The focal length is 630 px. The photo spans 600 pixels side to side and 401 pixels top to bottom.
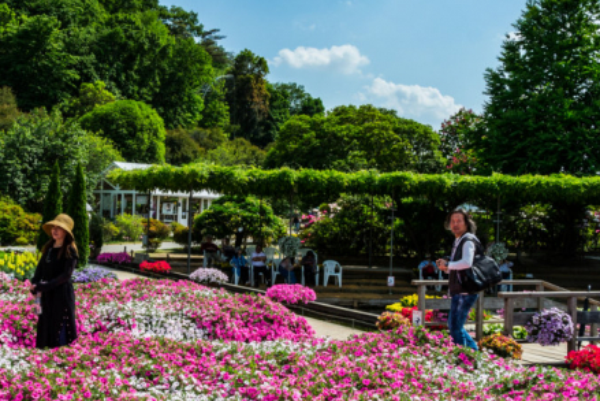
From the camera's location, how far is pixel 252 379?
5.05 m

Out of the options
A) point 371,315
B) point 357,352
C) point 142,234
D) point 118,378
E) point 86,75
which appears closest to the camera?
point 118,378

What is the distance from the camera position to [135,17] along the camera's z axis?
55.2 meters

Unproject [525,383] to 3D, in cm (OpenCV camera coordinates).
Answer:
(187, 154, 560)

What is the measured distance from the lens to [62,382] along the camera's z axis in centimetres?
456

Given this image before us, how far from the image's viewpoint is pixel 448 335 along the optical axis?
7.30m

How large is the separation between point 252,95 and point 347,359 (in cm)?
5850

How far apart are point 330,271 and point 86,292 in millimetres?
8076

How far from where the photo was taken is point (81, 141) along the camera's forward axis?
3056 cm

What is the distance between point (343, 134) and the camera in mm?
40460

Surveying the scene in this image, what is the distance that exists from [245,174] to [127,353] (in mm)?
11666

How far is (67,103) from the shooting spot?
147 ft

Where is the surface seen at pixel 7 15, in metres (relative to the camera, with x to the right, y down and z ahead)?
(-23.38, -14.81, 47.62)

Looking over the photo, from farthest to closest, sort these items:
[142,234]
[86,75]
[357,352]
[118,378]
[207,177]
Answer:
[86,75] > [142,234] > [207,177] > [357,352] > [118,378]

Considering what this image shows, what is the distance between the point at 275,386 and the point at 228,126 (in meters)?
57.7

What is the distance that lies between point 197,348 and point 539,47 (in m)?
23.2

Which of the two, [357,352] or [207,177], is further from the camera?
[207,177]

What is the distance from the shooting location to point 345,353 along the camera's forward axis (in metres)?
6.36

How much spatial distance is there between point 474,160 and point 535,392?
82.7ft

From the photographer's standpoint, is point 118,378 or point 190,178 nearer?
point 118,378

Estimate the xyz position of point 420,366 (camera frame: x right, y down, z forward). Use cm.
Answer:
(108, 152, 596)

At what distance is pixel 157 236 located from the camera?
28.3m

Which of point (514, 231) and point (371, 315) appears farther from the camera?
point (514, 231)
